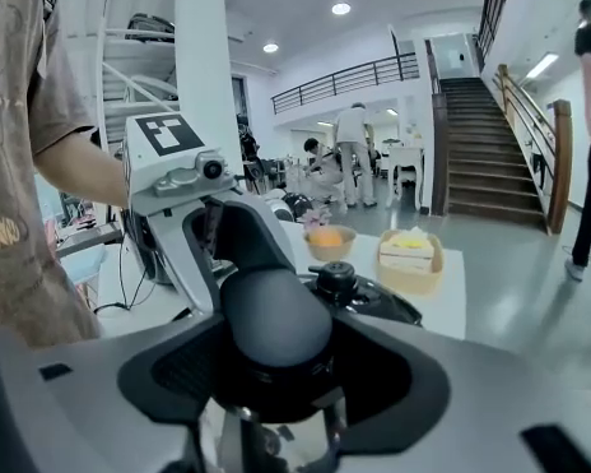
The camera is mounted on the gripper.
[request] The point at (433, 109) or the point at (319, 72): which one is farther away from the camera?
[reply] The point at (319, 72)
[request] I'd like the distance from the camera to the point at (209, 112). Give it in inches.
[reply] ~33.0 inches
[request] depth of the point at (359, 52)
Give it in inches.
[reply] ~173.8 inches
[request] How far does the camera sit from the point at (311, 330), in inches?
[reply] ~3.4 inches
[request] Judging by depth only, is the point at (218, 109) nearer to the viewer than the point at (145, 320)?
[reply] No
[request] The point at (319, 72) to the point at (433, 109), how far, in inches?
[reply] ~233.8 inches
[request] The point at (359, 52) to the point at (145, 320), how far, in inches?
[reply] ~299.1 inches
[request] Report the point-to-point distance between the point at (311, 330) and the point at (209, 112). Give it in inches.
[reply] ~44.3 inches
